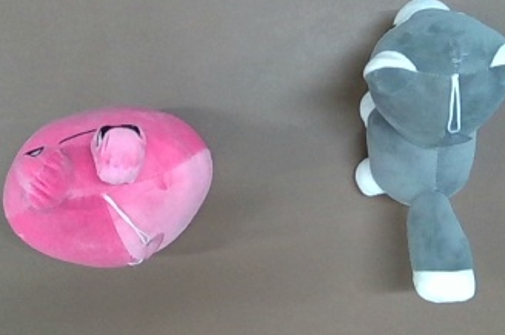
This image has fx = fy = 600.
need width of the pink toy at (108, 185)
Round it. Spell it out.
Answer:
Seven inches
